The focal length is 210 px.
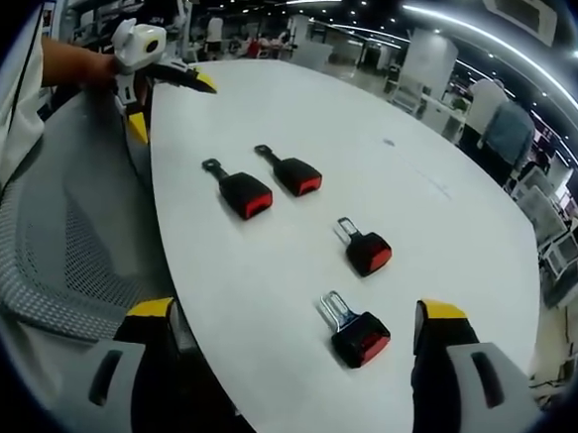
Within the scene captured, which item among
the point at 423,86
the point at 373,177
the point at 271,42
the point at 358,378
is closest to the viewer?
the point at 358,378

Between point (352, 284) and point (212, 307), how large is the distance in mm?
176

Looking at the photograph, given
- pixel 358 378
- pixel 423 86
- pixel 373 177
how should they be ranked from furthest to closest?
pixel 423 86
pixel 373 177
pixel 358 378

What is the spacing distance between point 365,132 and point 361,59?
4717mm

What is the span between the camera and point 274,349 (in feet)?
0.614

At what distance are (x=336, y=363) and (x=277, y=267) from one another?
139mm

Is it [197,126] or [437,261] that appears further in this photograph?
[197,126]

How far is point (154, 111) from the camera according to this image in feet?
1.768

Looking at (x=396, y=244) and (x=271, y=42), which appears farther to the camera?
(x=271, y=42)

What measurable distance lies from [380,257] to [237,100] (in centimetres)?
68.5

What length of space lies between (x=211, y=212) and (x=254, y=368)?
0.221 meters

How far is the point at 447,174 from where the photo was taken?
631mm

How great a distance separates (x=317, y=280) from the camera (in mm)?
255

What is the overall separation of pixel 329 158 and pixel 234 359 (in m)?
0.444

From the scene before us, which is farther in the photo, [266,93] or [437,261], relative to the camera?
[266,93]

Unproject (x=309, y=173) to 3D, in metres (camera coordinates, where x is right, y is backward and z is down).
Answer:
(0.035, -0.352, -0.073)

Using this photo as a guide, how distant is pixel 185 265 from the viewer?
0.234 meters

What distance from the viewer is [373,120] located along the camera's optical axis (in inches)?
30.90

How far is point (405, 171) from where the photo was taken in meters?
0.534

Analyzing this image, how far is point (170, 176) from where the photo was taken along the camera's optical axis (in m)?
0.338

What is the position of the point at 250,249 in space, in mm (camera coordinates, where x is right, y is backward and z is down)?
(-51, -270, 43)

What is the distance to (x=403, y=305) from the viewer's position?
0.244m

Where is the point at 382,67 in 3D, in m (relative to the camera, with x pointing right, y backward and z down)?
(2.083, -3.484, -3.319)
